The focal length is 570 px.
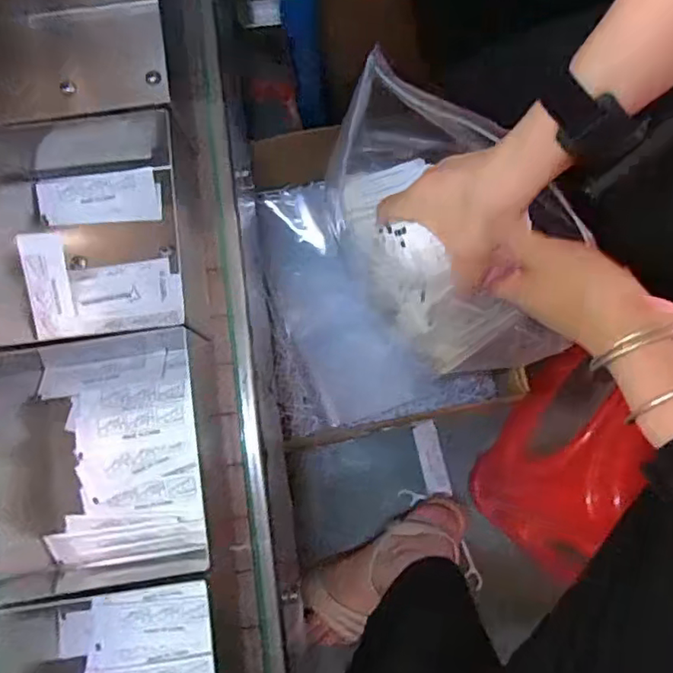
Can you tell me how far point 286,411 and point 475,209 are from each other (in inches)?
14.97

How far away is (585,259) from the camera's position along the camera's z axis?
0.293 meters

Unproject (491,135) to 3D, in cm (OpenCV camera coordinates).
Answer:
(10.9, -14.2, 39.2)

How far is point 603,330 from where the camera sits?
0.284 meters

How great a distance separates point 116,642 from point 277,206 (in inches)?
18.92

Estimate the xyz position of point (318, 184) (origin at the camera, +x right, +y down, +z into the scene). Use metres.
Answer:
(-0.022, -0.194, 0.719)

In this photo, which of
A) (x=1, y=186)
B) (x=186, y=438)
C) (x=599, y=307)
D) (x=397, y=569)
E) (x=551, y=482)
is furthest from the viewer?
(x=397, y=569)

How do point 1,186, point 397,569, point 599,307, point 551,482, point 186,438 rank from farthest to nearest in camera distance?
point 397,569, point 551,482, point 1,186, point 186,438, point 599,307

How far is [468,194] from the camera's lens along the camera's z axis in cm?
36.0

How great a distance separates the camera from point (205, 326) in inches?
17.20

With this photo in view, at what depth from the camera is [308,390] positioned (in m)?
0.679

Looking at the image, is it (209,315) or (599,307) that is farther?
(209,315)

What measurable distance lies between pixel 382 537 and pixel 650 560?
0.965ft

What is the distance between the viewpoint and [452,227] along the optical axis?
0.374 m

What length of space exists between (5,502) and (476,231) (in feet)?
1.240

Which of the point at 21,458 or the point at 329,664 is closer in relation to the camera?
the point at 21,458

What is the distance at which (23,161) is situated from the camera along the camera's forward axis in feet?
1.481

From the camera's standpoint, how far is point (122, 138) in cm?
45.6

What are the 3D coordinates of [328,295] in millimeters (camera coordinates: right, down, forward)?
(-10, -54, 730)

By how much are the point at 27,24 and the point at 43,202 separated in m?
0.156

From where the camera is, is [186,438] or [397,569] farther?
[397,569]

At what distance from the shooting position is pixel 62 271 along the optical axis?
0.420 metres

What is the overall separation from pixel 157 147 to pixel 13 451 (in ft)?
0.845
